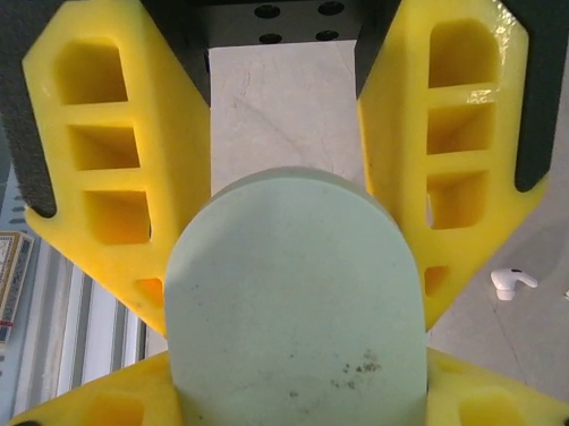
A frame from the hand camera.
**How far away from the viewer does the point at column 262, row 31 sit? I need it in cm. Return JSON.**
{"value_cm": 11.4}

**Checking: how far is the point at column 337, row 34 from my camera right now? I need it in cm. Return JSON.**
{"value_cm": 11.5}

**If I'm looking through this camera, how far away is the point at column 532, row 360? I need it in cm. Return JSON.**
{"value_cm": 29.9}

**Find the distance between the point at column 262, row 31 and the point at column 41, row 6. I need it in cm. Return JSON.**
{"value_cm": 6.0}

**is the point at column 175, row 14 further away than 20 cm from cam
Return JSON.**
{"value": false}

**Estimate the camera's range to the point at column 33, row 220. I need it in cm. Return JSON.**
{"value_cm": 7.6}

**Using depth, how far is the point at column 337, row 34 from the point at column 175, row 14? I need it in cm. Return JSON.**
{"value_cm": 4.7}

**distance from camera to the point at column 214, row 164? I need it in cm. Return JSON.**
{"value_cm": 37.9}

